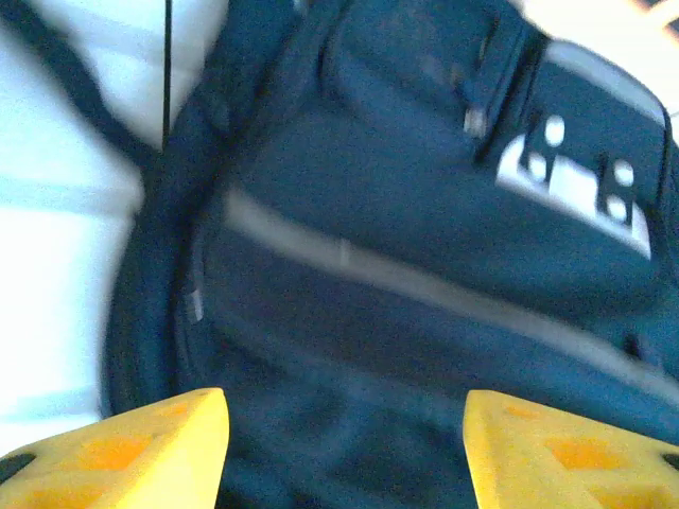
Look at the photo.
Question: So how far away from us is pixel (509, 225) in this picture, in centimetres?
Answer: Approximately 25.4 cm.

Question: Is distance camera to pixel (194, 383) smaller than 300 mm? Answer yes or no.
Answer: Yes

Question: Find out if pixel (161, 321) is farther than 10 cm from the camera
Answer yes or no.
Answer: Yes

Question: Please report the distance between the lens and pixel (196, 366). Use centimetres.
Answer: Depth: 18.8 cm.

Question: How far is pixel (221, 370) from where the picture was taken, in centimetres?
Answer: It's 18.9 cm away.

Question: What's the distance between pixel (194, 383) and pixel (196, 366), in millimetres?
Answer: About 7 mm apart.

